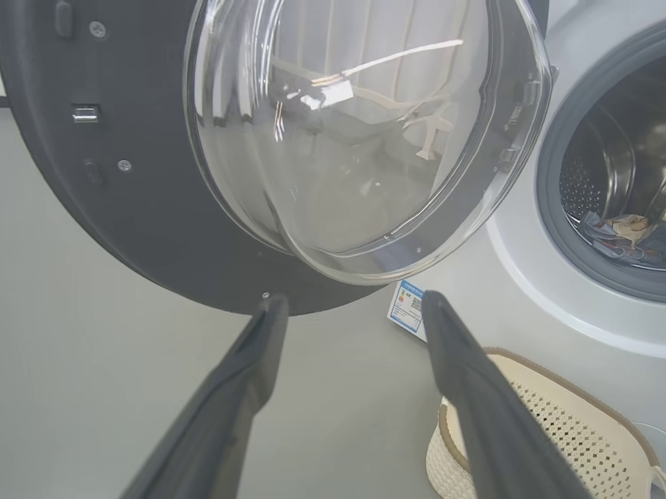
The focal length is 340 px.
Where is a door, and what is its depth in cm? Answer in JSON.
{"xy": [198, 172], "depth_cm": 21.1}
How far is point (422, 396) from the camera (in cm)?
59.1
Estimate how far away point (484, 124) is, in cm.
28.7
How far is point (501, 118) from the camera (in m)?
0.284
